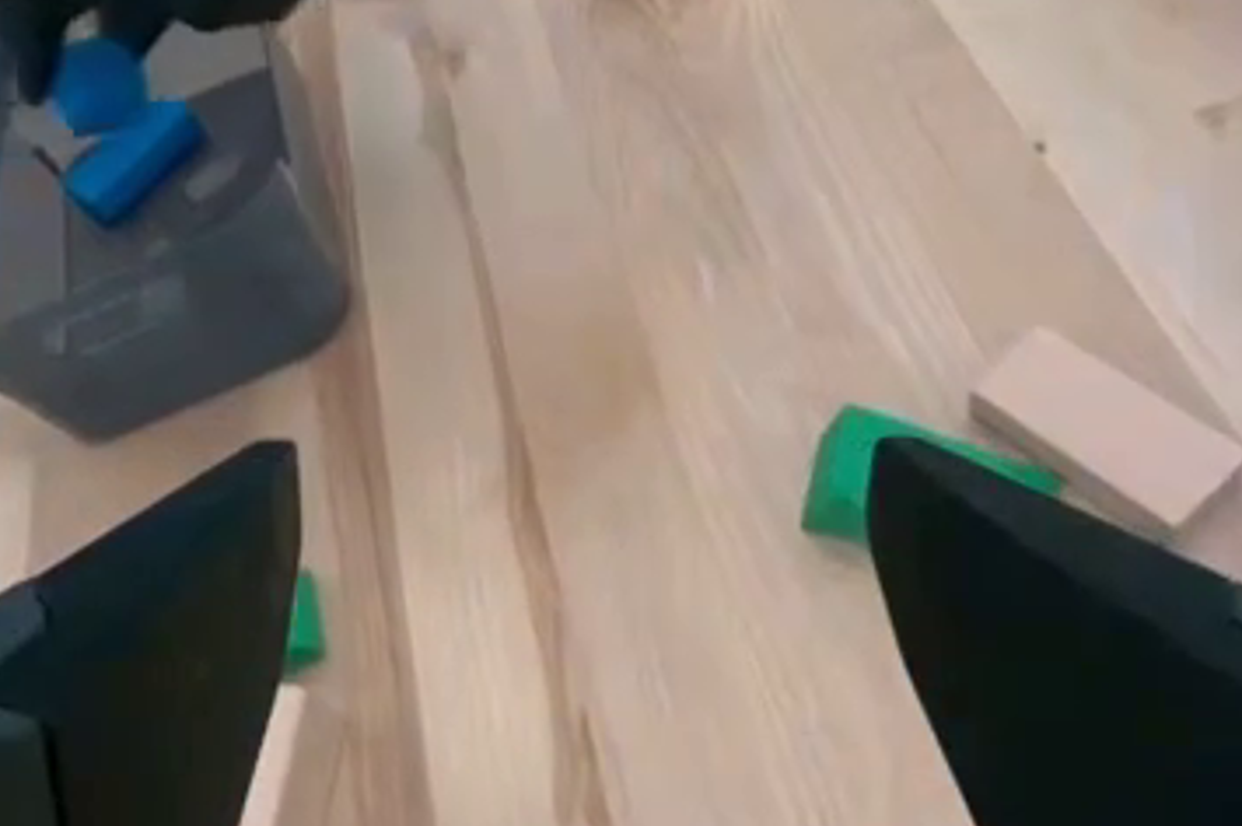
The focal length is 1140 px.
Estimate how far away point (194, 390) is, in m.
0.41
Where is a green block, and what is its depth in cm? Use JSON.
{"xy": [834, 516], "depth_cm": 30.7}
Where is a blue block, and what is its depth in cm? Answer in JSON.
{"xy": [127, 162], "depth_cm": 48.8}
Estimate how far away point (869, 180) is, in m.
0.38
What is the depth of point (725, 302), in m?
0.37
